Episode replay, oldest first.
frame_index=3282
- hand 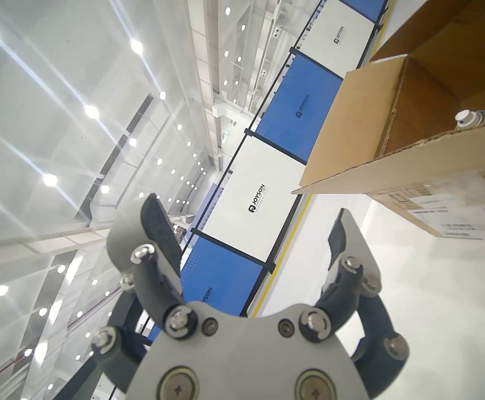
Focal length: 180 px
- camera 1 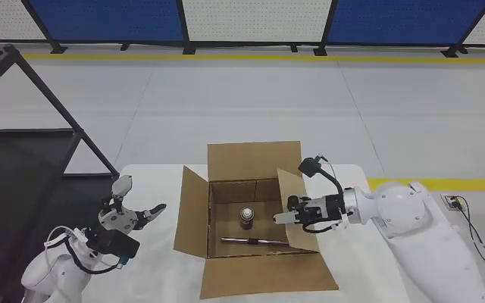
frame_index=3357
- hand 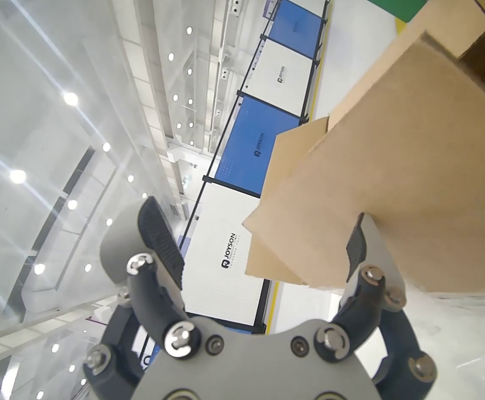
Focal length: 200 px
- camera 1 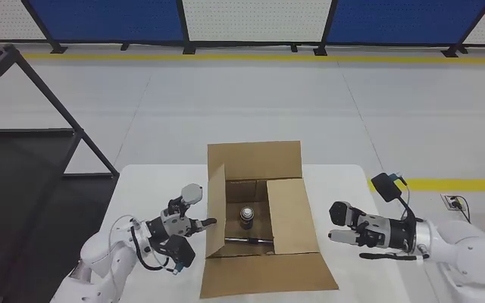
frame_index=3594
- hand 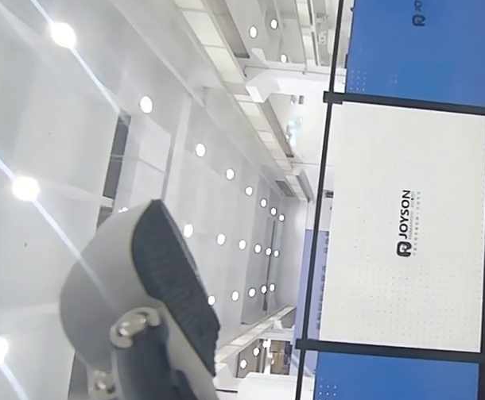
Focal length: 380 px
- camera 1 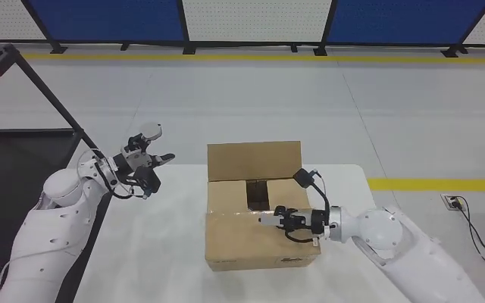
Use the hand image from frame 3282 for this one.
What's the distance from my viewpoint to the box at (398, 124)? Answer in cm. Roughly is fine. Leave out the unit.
29
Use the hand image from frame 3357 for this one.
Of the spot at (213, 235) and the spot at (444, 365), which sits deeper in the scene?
spot at (213, 235)
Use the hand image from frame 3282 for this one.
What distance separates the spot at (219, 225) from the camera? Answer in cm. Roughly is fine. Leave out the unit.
237
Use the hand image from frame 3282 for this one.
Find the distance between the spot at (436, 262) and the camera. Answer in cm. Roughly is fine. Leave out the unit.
27
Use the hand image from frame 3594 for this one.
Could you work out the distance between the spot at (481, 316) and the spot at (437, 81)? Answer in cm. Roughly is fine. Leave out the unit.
147
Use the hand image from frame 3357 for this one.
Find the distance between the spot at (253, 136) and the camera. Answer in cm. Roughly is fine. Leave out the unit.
281
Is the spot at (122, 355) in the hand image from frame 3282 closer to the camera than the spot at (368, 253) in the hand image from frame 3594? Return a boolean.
true
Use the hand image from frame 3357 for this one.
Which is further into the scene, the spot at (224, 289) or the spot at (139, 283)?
spot at (224, 289)
